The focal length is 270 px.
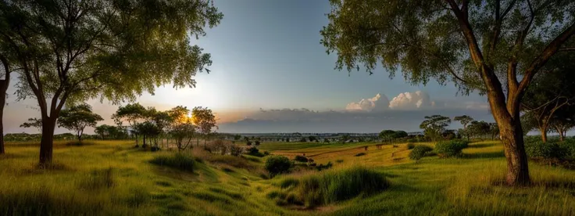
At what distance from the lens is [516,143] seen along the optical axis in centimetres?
1070

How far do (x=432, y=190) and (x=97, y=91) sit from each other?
20225mm

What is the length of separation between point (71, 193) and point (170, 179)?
7.14m

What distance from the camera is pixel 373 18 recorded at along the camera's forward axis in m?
13.6

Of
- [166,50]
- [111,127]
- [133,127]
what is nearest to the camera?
[166,50]

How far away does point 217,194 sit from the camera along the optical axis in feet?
38.5

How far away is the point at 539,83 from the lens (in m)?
27.0

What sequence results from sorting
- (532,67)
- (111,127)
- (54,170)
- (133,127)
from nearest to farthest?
(532,67) < (54,170) < (133,127) < (111,127)

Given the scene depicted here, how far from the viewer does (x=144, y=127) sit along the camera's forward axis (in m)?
41.4

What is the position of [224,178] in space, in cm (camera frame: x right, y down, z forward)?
(-477, 531, 2070)

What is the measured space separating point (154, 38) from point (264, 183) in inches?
487

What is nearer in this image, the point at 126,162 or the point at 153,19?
the point at 153,19

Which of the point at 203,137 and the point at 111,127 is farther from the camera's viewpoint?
the point at 111,127

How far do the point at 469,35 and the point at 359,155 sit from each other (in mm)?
51799

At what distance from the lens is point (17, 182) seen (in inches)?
343

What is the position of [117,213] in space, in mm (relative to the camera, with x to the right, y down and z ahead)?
(-4339, 2683, 6965)

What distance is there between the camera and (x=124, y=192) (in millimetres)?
9422

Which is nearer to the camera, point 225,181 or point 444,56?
point 444,56

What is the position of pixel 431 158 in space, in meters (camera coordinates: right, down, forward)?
(15.04, 5.26, 28.45)

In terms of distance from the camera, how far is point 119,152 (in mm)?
30844

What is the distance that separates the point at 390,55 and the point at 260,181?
13955 millimetres

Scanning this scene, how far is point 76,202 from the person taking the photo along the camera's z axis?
722 cm

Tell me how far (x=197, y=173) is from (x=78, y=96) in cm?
977
